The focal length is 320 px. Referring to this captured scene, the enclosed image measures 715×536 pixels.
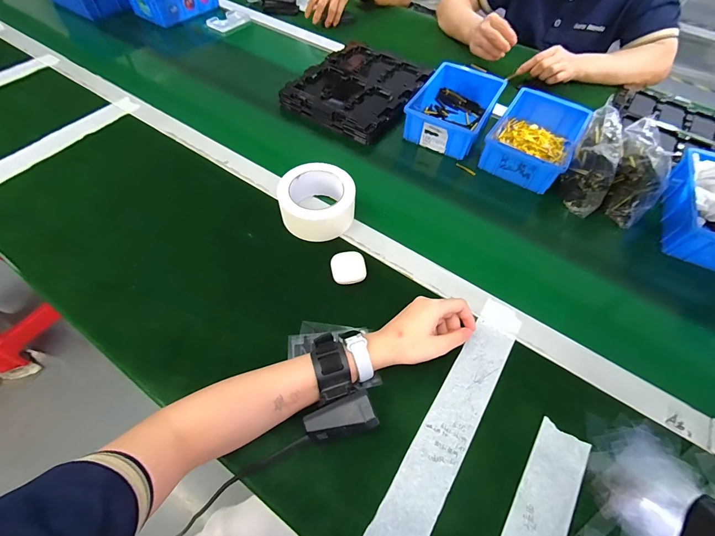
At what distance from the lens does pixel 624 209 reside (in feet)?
1.701

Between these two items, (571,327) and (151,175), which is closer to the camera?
(151,175)

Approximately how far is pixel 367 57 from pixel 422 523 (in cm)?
86.4

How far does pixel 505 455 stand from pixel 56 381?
1467mm

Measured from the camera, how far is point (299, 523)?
0.984 ft

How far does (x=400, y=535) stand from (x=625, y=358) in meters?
0.695

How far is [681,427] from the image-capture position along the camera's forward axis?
1.202 ft

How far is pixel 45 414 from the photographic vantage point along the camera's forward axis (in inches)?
44.76

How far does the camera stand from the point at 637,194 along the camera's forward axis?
49.7 centimetres

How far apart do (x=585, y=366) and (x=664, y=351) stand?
1.387ft

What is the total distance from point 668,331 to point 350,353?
2.286ft

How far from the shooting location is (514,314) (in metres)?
0.425

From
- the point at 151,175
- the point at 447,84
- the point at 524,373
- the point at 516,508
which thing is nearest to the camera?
the point at 516,508

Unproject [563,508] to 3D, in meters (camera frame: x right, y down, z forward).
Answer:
(0.210, 0.244, 0.323)

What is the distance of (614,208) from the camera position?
1.731 feet

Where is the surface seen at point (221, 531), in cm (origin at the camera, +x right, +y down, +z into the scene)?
(-18.5, 36.0, 43.4)

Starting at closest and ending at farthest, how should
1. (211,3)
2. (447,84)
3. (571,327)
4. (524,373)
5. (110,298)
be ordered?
(524,373), (110,298), (447,84), (571,327), (211,3)

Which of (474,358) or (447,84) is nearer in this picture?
(474,358)

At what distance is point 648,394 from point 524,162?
1.209ft

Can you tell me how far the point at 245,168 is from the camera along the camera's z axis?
569 millimetres

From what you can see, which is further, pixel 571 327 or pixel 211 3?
pixel 211 3

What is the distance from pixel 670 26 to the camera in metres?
0.744

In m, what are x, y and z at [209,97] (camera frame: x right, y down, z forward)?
(-0.467, -0.539, 1.003)
